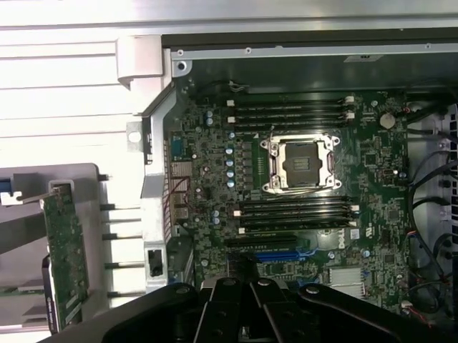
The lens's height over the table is 37.3 cm.
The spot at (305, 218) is 1.7 cm above the table.
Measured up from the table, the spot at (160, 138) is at 15.1 cm.
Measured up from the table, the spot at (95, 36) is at 0.0 cm.
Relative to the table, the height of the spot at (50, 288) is 8.2 cm.
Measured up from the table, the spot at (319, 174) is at 1.8 cm.
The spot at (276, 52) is 16.1 cm above the table.
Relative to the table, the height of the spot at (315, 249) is 1.7 cm.
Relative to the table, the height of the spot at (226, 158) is 1.7 cm.
